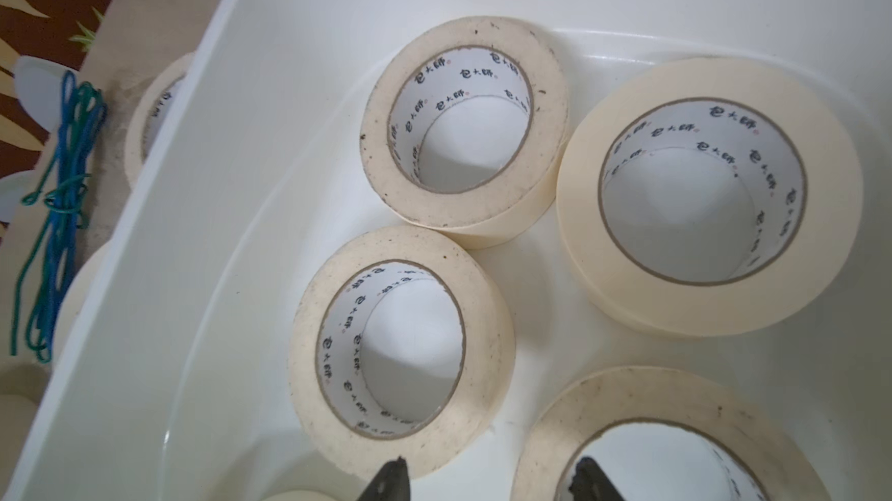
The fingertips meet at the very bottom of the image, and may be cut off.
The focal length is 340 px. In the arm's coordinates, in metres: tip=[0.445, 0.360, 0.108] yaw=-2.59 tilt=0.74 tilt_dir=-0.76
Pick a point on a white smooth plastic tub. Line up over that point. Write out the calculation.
White smooth plastic tub: pixel (167, 436)
Where the gripper would land: (526, 431)
Offset right in the picture ≈ -0.177 m
Offset up in the picture ≈ -0.004 m
Picture right, in the arm's axes = (cos(yaw), sin(yaw)) = (cos(-2.59), sin(-2.59)) = (-0.852, -0.524)
Picture up, in the arm's axes = (-sin(yaw), cos(yaw)) = (0.524, -0.852)
Move = offset right · picture right + offset up · picture up = -0.177 · (-0.852, -0.524) + (-0.004) · (0.524, -0.852) = (0.149, 0.096) m
New position = tip + move = (0.445, 0.360) + (0.149, 0.096) = (0.594, 0.456) m
Length of the move = √(0.149² + 0.096²) = 0.177 m
Already lined up (within 0.02 m)? 0.177 ≥ 0.02, so no
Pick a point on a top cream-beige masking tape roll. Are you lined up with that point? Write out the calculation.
Top cream-beige masking tape roll: pixel (484, 58)
Where the gripper would land: (526, 431)
Offset right in the picture ≈ -0.015 m
Offset up in the picture ≈ 0.184 m
Picture right, in the arm's axes = (cos(yaw), sin(yaw)) = (cos(-2.59), sin(-2.59)) = (-0.852, -0.524)
Picture up, in the arm's axes = (-sin(yaw), cos(yaw)) = (0.524, -0.852)
Move = offset right · picture right + offset up · picture up = -0.015 · (-0.852, -0.524) + 0.184 · (0.524, -0.852) = (0.109, -0.149) m
New position = tip + move = (0.445, 0.360) + (0.109, -0.149) = (0.554, 0.211) m
Length of the move = √(0.109² + (-0.149)²) = 0.185 m
Lined up (within 0.02 m)? 0.185 ≥ 0.02, so no
